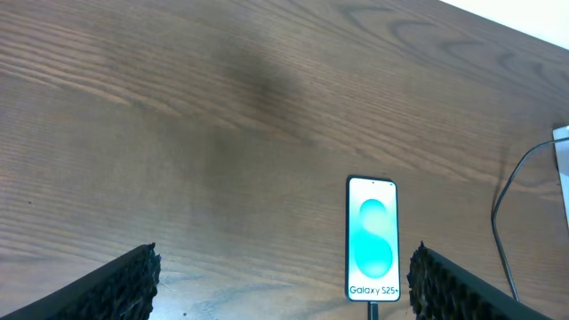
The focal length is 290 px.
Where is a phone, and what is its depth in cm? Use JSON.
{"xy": [372, 223], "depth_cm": 38.6}
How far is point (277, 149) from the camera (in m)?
0.384
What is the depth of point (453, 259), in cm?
41.6
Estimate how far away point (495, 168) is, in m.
0.482
